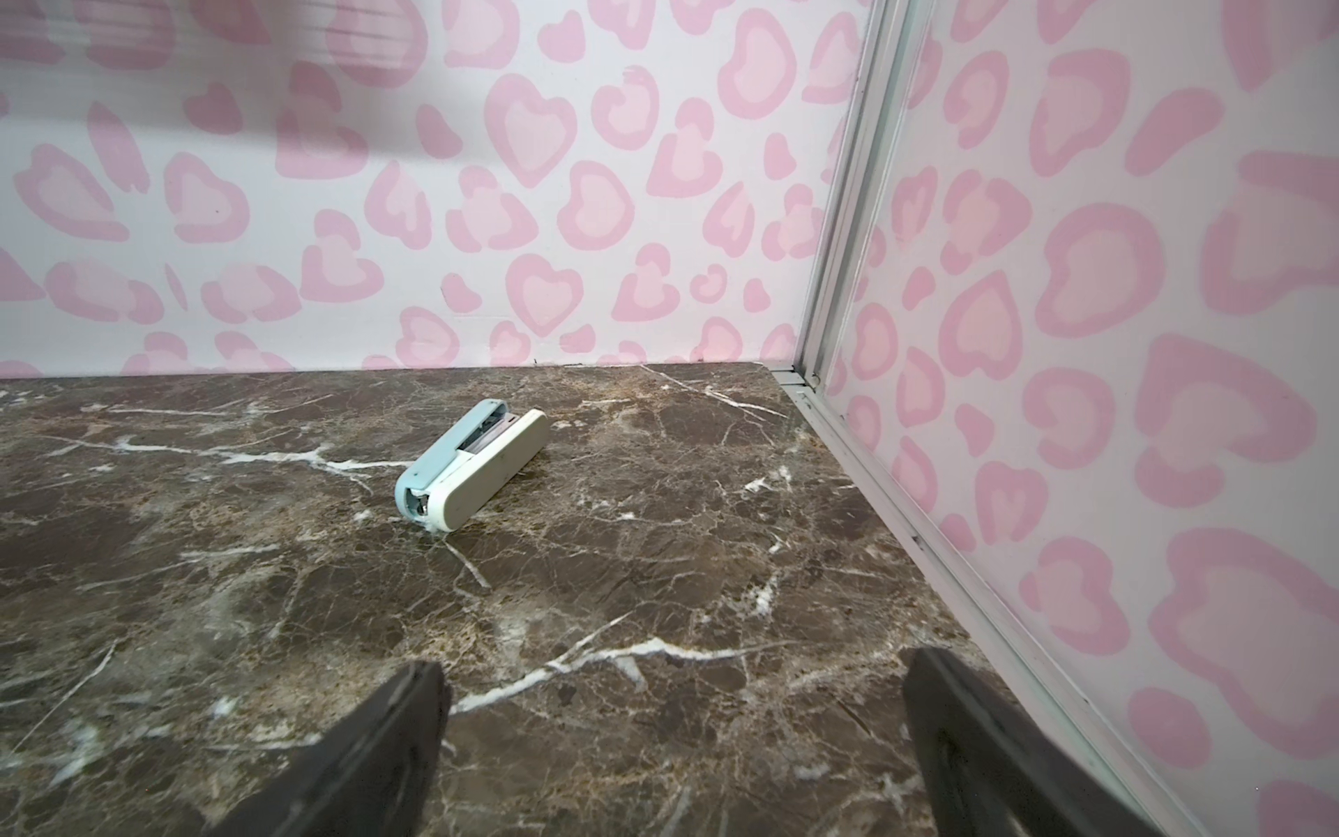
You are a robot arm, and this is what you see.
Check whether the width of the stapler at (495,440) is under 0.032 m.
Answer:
no
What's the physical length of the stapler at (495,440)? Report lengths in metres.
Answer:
0.094 m
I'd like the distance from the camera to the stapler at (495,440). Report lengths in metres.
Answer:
0.307 m
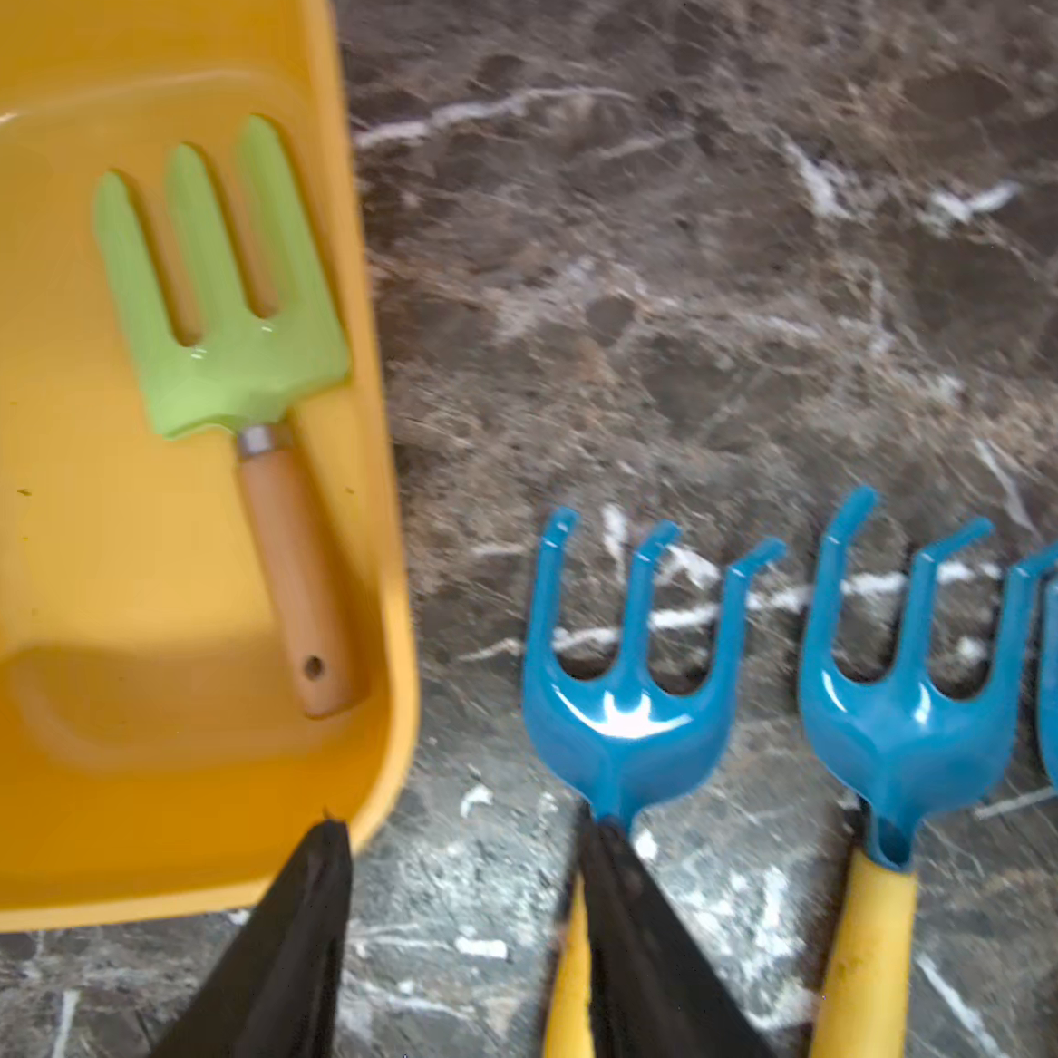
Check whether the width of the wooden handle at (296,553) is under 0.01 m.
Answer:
no
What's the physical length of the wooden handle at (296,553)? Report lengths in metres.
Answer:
0.078 m
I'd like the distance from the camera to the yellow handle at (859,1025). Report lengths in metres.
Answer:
0.194 m
